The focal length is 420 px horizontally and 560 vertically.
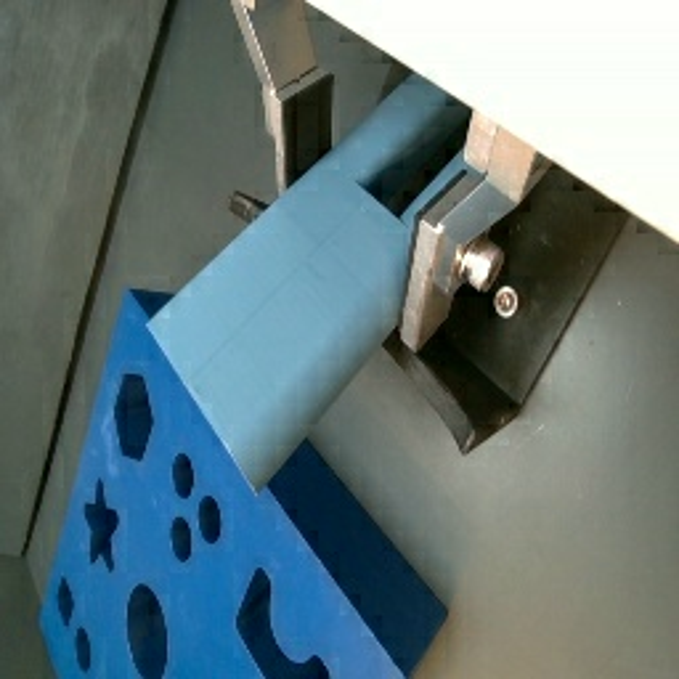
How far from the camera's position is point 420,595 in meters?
0.193

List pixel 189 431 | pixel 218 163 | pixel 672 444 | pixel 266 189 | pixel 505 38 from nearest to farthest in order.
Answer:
pixel 505 38, pixel 672 444, pixel 189 431, pixel 266 189, pixel 218 163

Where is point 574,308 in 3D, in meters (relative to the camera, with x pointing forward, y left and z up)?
(0.162, -0.095, 0.010)

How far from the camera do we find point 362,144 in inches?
6.33

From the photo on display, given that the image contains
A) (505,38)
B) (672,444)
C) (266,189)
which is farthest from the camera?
(266,189)

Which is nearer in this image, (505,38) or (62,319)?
(505,38)

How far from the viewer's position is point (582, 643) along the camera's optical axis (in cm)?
16.5

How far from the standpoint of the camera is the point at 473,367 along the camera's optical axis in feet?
0.578

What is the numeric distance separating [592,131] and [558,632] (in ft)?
0.543

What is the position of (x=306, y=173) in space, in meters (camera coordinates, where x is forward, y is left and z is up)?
(0.157, 0.010, 0.048)

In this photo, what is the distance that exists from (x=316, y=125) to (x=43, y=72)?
0.939 ft

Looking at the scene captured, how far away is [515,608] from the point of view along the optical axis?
179mm

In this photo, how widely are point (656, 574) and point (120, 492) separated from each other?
0.278m

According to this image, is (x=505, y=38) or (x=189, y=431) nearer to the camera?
(x=505, y=38)

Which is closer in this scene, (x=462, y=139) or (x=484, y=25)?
(x=484, y=25)

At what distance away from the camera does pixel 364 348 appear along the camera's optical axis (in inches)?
5.31

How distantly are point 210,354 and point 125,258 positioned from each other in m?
0.274

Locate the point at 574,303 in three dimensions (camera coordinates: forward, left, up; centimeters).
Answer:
(16.2, -9.5, 1.1)

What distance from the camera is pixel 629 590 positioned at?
0.157 meters

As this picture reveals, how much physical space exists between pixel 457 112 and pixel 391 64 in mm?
58

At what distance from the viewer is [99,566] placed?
276mm

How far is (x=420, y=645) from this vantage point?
6.71 inches

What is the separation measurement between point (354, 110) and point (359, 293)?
0.127 metres
